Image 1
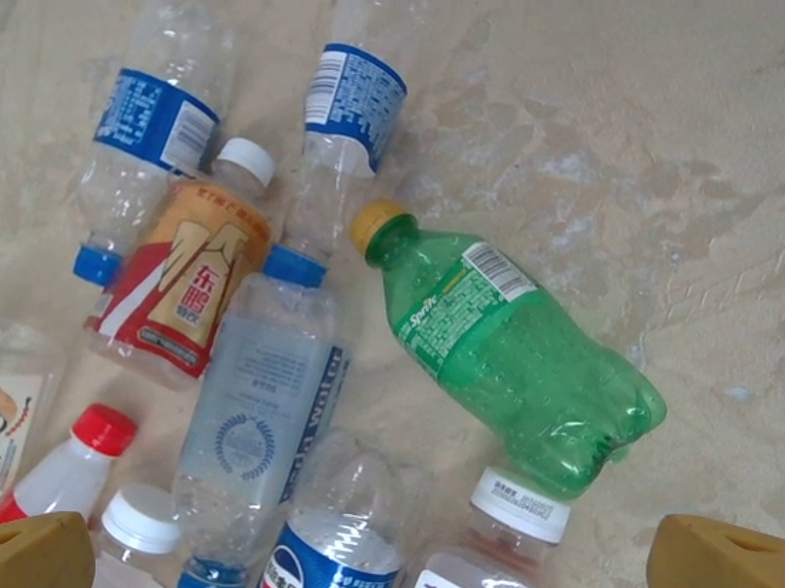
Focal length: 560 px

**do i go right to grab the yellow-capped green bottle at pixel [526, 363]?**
Yes

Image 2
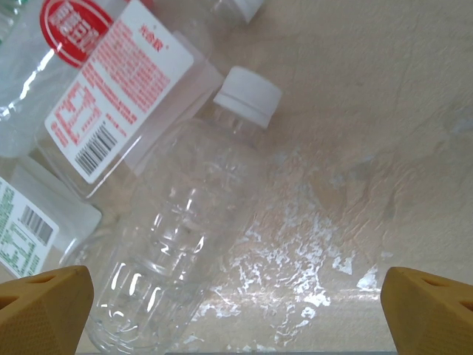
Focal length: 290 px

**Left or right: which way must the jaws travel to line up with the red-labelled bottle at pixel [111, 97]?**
Left

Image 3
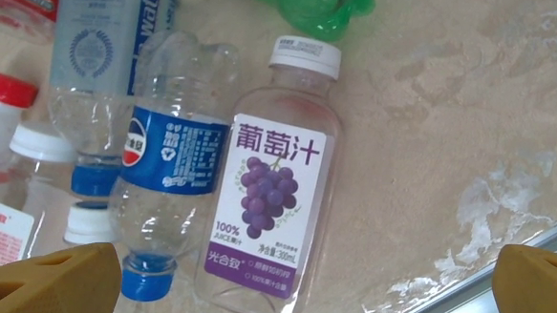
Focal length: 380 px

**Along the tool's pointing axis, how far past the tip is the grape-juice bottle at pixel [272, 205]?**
Around 9.5cm

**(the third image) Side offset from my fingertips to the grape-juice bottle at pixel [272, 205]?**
1.9cm left

